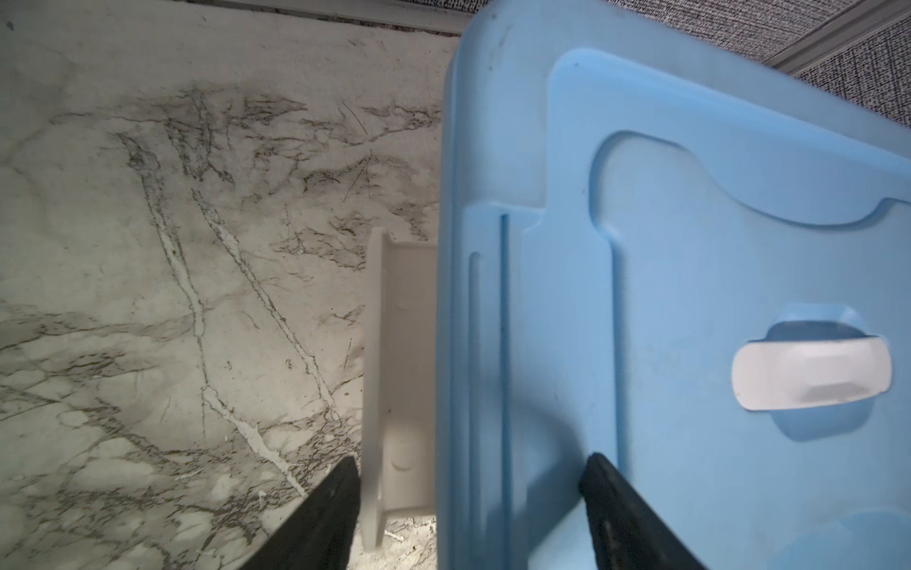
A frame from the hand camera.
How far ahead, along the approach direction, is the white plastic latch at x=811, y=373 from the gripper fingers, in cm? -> 4.0 cm.
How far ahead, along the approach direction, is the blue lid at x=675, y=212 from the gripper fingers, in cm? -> 5.1 cm.
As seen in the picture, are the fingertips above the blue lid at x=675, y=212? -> No.
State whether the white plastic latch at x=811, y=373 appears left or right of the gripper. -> Right.
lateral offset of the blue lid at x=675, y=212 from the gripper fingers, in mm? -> 74 mm right.
